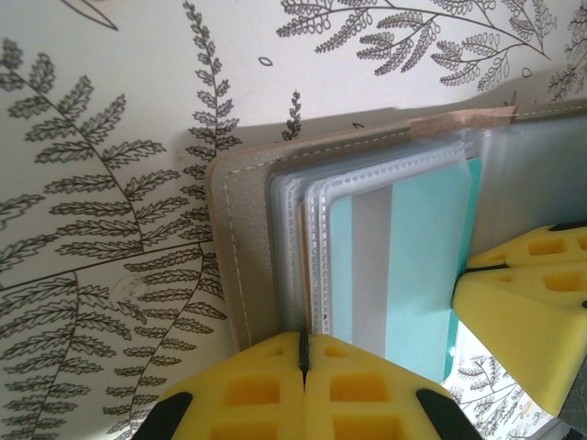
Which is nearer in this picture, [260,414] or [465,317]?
[260,414]

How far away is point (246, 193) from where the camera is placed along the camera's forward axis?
77mm

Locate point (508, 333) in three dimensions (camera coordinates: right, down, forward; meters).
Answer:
(0.061, 0.033, 0.102)

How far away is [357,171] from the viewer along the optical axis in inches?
3.18

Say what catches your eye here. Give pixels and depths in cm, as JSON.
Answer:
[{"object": "teal credit card", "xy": [413, 266], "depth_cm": 10.2}]

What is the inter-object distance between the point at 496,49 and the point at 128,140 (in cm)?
11.3

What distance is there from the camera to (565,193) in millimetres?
135

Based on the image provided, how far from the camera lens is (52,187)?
0.064 metres

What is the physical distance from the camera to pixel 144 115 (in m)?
0.068

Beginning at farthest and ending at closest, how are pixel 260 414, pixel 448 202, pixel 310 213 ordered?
pixel 448 202
pixel 310 213
pixel 260 414

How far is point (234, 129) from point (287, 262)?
0.032 metres

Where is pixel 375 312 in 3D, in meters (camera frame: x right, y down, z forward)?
(0.022, 0.026, 0.100)

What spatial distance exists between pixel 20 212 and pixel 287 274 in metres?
0.053

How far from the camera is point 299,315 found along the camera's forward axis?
0.089 metres

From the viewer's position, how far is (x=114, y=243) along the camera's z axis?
7.2 cm

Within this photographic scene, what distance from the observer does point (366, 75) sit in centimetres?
9.1

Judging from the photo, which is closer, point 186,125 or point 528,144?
point 186,125

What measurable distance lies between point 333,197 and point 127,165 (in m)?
0.043
